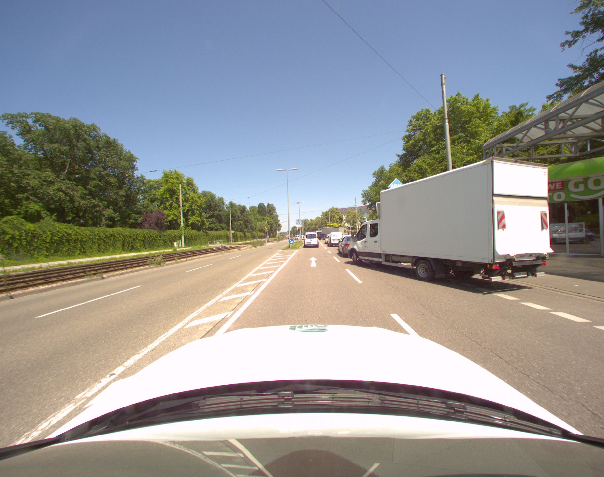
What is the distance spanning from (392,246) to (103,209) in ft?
118

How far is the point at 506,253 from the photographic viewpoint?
5752 millimetres

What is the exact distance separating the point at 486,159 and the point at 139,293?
980 cm

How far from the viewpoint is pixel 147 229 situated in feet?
109

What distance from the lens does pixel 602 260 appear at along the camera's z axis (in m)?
9.03

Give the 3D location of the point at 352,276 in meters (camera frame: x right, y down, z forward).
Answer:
(1.81, 1.35, 8.48)

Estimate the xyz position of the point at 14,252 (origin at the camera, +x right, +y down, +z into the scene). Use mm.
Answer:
(-20454, 979, 17346)

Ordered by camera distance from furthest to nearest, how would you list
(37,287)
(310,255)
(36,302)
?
1. (310,255)
2. (37,287)
3. (36,302)

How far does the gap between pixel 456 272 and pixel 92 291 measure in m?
11.9

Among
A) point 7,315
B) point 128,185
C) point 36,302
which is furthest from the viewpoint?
point 128,185

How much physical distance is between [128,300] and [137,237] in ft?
93.6

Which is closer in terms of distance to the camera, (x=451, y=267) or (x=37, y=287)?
(x=451, y=267)

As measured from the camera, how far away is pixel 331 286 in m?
6.91

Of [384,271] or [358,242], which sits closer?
[384,271]

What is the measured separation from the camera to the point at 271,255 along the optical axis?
18296mm

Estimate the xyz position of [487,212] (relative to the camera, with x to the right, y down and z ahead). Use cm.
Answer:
(462, -64, 583)

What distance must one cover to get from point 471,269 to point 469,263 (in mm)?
589

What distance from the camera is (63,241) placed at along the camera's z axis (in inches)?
819

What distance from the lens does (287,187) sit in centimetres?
2607

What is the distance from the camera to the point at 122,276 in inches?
416

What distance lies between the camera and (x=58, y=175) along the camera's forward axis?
29531 millimetres

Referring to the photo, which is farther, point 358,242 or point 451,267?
point 358,242

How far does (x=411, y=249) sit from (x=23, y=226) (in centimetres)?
2632
